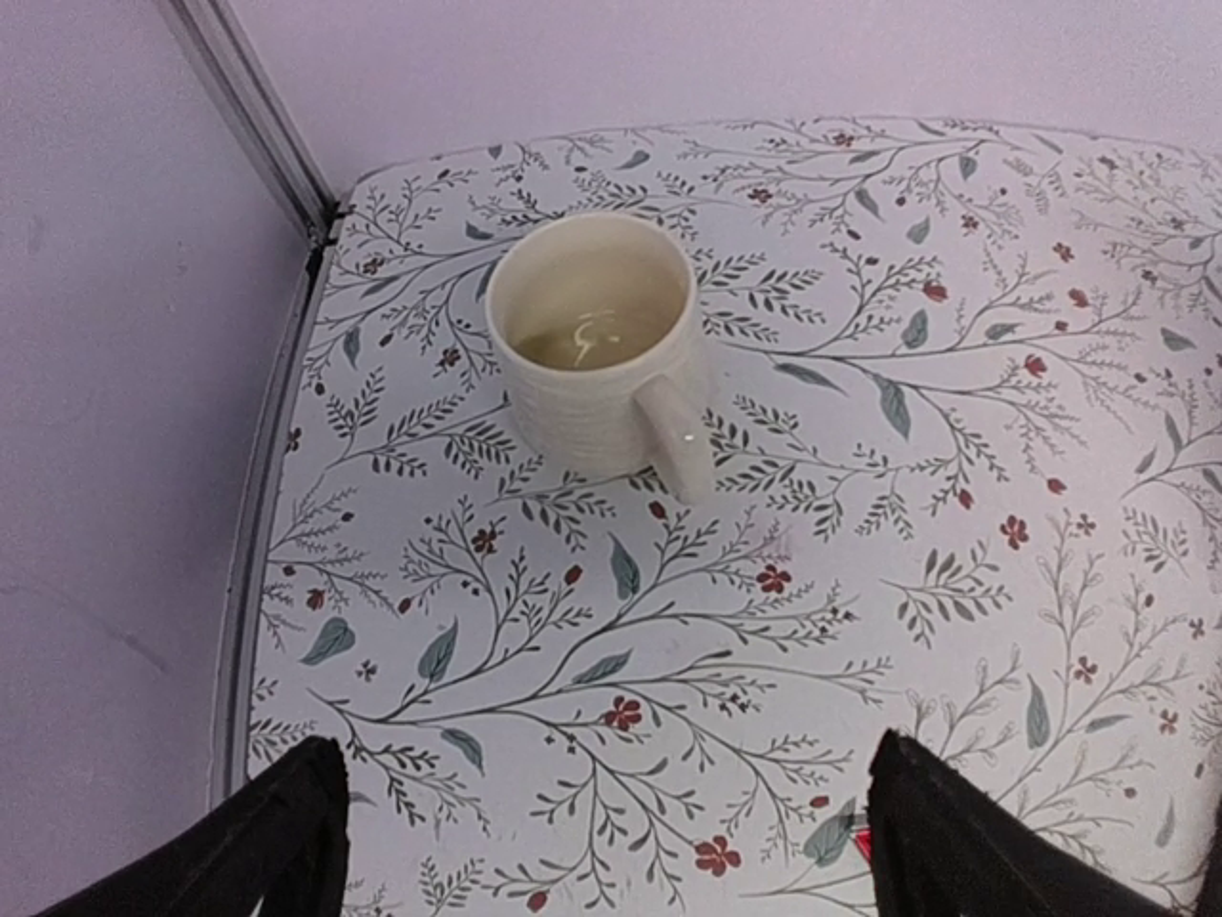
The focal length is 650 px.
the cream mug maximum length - 5 inches
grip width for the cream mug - 3 inches
